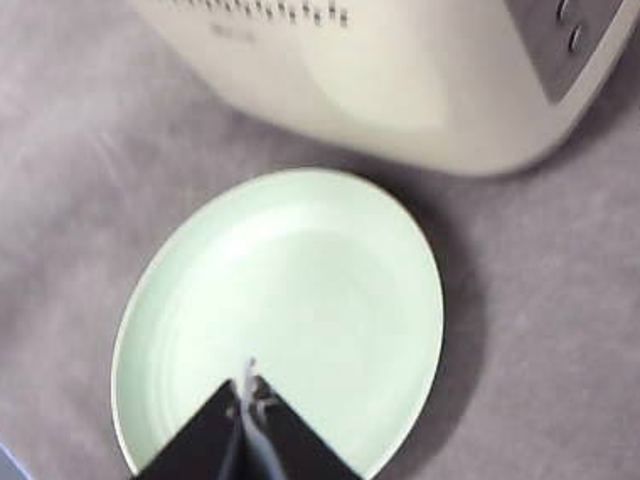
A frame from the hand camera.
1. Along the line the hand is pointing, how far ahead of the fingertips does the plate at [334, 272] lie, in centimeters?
about 28.4 cm
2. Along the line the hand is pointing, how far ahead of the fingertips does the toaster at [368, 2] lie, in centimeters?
about 19.6 cm
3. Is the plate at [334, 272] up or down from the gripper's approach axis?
down
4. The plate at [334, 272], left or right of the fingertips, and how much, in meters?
right 0.049 m
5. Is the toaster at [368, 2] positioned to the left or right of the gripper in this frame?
right
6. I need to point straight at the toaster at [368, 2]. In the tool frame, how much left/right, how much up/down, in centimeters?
right 4.5 cm / up 5.6 cm
